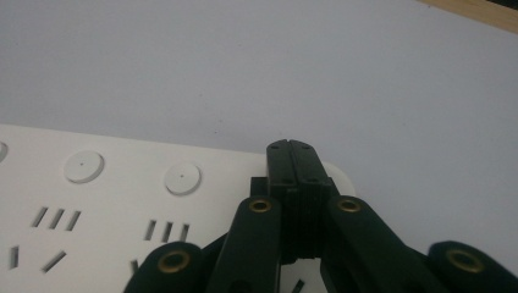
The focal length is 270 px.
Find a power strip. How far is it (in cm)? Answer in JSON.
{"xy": [106, 197], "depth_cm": 10.3}
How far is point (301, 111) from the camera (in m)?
0.174
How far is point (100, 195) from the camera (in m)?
0.103
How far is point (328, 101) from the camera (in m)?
0.179
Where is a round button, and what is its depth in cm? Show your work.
Location: (84, 162)
Edge pixels: (65, 167), (103, 167)
Size in the image = 103 − 65 = 38 px
True size ≈ 1.5 cm
Depth = focal length × true size / size in the image = 270 × 1.5 / 38 = 10.7 cm
